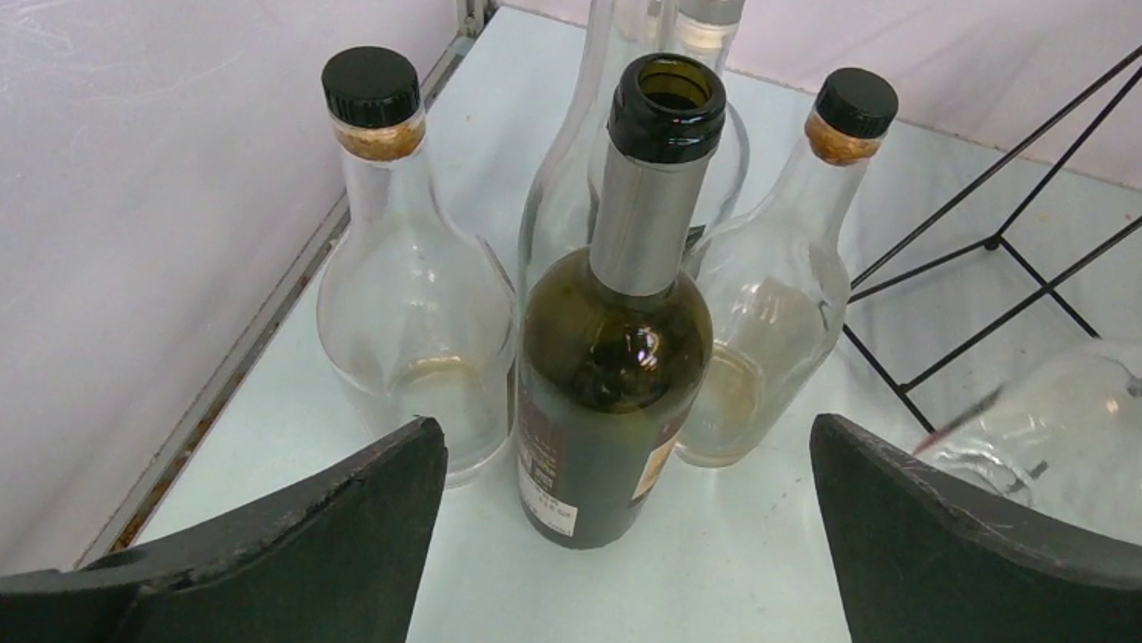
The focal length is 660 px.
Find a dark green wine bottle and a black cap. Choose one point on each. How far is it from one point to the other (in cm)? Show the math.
Dark green wine bottle: pixel (615, 350), depth ≈ 22.5 cm
Black cap: pixel (370, 77), depth ≈ 20.1 cm
Difference in the image plane ≈ 11.2 cm
Depth difference = 22.5 - 20.1 = 2.4 cm
Distance = √(difference in the image plane² + depth difference²) = √(11.2² + 2.4²) = 11.5 cm
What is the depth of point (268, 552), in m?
0.08
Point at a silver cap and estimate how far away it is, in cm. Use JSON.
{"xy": [706, 8], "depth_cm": 29.8}
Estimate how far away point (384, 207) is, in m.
0.24
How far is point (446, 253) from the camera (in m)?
0.27
